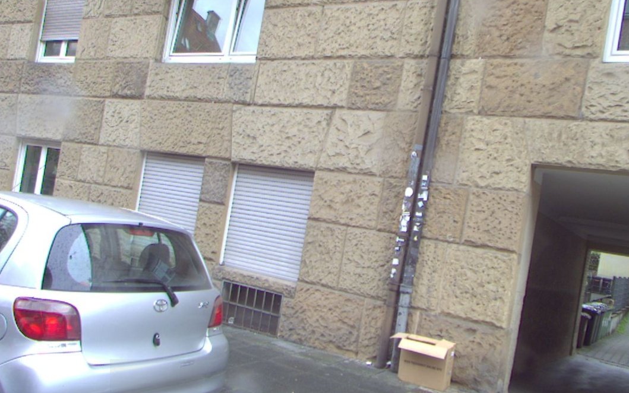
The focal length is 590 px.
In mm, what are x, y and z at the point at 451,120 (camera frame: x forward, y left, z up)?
(6572, -1538, 819)

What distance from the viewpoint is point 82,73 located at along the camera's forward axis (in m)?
10.3

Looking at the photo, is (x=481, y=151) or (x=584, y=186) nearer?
(x=481, y=151)

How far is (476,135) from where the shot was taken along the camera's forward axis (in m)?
6.39

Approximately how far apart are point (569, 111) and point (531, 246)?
1.48 metres

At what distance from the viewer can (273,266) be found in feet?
25.6

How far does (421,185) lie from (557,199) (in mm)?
3129

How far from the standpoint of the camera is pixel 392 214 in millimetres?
6825

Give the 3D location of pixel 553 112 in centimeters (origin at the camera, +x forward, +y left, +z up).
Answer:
(600, -246, 83)

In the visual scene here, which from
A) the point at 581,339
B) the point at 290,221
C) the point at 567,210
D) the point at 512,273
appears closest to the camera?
the point at 512,273

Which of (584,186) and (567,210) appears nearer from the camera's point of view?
(584,186)

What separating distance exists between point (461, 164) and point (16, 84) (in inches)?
350

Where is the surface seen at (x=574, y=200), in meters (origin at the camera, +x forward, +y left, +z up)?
(8.45, -3.80, -0.06)

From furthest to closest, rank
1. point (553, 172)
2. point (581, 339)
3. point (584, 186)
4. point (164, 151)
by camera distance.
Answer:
1. point (581, 339)
2. point (164, 151)
3. point (584, 186)
4. point (553, 172)

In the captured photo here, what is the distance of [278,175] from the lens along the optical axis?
791 cm

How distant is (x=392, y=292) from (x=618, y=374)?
8.48 meters

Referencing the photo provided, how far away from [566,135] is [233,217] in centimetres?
446

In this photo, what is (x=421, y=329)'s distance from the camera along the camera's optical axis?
646 centimetres

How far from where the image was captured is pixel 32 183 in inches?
460

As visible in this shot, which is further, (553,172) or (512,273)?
(553,172)

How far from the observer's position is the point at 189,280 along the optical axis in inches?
160

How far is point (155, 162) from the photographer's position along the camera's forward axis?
9.30 meters

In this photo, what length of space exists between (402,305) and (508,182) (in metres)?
1.73
